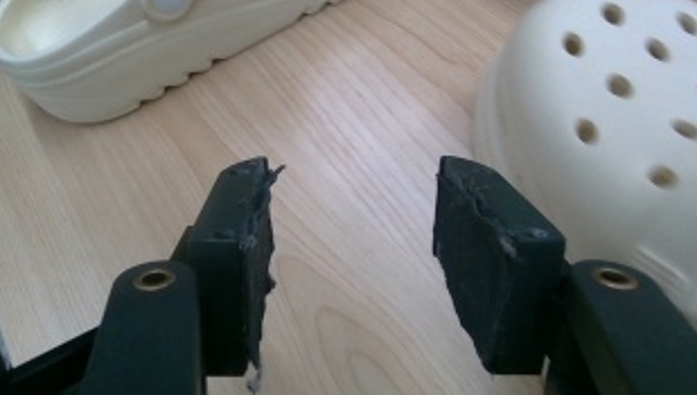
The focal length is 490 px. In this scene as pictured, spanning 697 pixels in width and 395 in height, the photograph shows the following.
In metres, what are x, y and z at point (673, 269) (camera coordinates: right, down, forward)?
(0.087, 0.019, 0.139)

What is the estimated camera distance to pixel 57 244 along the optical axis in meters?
0.238

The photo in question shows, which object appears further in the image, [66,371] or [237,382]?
[237,382]

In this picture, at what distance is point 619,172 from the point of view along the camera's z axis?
0.147 m

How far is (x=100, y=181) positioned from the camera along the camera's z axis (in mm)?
251

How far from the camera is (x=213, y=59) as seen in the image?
0.881 ft

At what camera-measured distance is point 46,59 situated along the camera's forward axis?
222mm

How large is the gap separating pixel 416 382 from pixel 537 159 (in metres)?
0.096

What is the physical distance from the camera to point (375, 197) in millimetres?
228

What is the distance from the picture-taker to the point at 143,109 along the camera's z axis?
267 millimetres

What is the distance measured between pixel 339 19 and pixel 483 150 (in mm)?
119

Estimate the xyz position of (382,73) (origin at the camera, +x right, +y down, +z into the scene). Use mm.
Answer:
(17, -65, 256)

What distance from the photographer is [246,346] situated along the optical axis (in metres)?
0.077

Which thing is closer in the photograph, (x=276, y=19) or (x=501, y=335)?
(x=501, y=335)

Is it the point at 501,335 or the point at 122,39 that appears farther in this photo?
the point at 122,39

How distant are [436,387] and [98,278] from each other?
0.526 feet

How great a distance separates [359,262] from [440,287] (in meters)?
0.035

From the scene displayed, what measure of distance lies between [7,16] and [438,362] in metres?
0.272

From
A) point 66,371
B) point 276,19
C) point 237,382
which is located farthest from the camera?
point 276,19

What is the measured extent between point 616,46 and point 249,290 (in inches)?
6.15

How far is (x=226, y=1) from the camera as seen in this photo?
9.60 inches

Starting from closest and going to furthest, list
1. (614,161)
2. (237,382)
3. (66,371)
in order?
(66,371), (614,161), (237,382)

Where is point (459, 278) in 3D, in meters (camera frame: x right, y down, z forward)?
(0.020, 0.015, 0.092)
